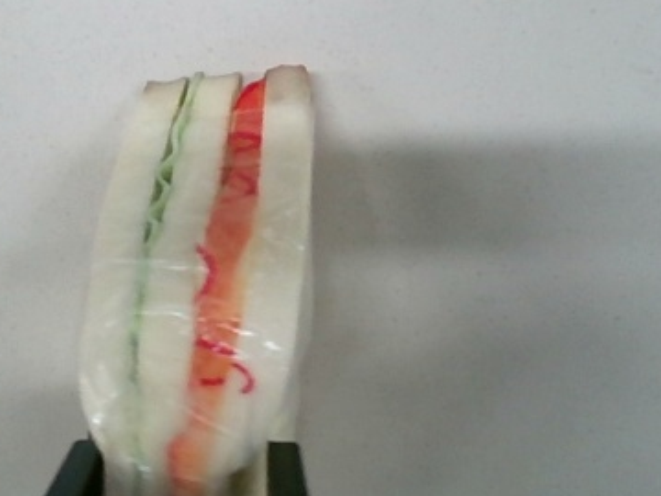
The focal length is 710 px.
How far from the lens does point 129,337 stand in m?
0.14

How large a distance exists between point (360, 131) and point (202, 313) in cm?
8.1

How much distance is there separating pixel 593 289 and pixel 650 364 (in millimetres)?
30

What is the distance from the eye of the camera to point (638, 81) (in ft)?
0.66

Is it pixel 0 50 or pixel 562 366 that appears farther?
pixel 562 366

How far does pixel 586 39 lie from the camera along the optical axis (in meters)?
0.20

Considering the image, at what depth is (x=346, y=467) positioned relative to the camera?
229 mm

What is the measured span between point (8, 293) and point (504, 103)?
15.5 cm

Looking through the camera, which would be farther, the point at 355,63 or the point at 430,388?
the point at 430,388

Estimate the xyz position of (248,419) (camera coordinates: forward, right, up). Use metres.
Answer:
(0.142, -0.017, -0.034)

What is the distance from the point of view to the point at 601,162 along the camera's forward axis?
20.8cm

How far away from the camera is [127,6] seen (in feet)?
0.62

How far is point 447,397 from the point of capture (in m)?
0.22

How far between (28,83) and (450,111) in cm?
11.9

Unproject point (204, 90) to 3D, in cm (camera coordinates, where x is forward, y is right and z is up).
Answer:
(18.4, -3.3, 4.1)

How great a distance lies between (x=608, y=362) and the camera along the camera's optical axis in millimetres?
224

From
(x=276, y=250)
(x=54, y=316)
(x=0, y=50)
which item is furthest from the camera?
(x=54, y=316)

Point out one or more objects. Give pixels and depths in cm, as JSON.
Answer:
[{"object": "sandwich", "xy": [202, 351], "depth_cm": 14.2}]
